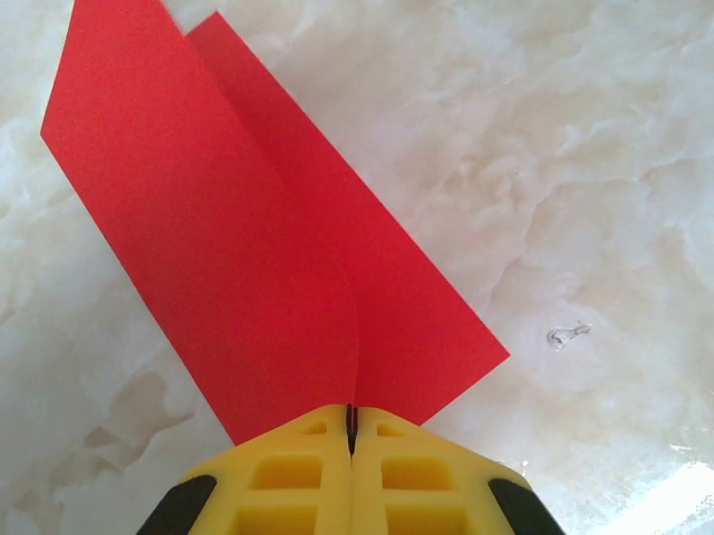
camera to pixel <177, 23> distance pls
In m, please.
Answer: 0.204
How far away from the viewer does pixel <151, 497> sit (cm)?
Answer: 16.2
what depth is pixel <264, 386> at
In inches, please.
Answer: 6.3
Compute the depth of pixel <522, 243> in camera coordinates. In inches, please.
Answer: 6.3
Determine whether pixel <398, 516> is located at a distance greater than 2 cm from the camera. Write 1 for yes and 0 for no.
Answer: 1
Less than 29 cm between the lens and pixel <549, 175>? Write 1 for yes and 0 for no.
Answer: 1
